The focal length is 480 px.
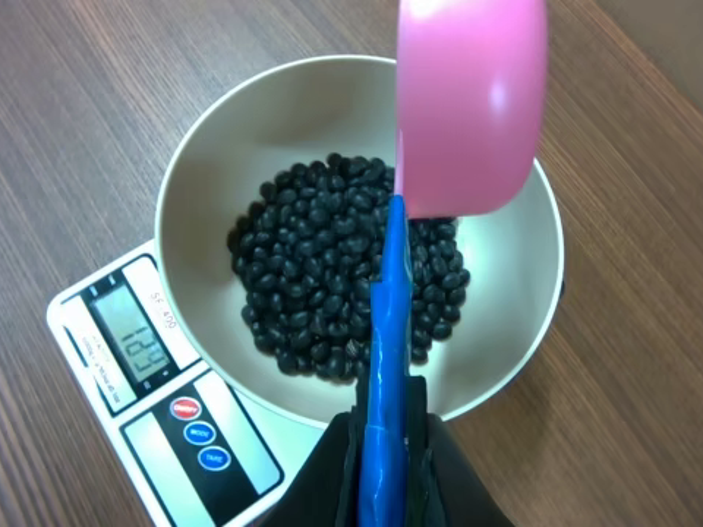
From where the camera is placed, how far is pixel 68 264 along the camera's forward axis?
28.4 centimetres

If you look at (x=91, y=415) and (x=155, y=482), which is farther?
(x=91, y=415)

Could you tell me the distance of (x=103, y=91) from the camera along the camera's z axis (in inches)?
12.76

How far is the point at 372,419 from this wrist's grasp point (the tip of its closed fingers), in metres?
0.019

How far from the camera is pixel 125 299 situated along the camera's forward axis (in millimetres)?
261

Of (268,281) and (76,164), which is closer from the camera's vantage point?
(268,281)

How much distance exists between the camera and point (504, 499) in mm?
258

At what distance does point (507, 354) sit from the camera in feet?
0.637

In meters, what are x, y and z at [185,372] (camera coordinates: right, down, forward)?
(-0.084, 0.056, 0.249)

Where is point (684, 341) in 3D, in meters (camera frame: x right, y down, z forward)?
(0.221, 0.052, 0.296)

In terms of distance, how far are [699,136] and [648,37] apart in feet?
0.316

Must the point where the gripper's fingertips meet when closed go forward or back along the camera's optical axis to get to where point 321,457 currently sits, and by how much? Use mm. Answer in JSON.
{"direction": "back", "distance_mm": 22}

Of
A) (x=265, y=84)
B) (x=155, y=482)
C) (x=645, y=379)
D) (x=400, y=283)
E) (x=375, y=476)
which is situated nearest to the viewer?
(x=375, y=476)

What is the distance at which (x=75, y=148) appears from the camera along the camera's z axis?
0.309 m

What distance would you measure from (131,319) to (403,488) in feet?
0.726

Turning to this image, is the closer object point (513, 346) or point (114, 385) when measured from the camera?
point (513, 346)

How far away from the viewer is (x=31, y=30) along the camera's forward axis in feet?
1.101

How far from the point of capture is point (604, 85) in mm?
363

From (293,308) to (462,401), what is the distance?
9.6cm

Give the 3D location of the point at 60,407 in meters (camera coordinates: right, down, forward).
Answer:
(-0.151, 0.075, 0.259)

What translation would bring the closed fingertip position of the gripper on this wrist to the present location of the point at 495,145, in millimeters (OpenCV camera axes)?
(29, -64, 23)

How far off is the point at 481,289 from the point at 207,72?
24.0cm

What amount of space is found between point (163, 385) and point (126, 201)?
0.120 m

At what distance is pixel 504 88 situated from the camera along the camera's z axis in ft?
0.363

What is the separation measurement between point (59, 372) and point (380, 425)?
0.249 meters

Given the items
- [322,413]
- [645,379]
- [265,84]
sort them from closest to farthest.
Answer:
[322,413] < [265,84] < [645,379]

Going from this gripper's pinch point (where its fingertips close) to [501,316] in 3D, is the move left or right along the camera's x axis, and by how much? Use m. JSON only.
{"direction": "right", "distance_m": 0.064}
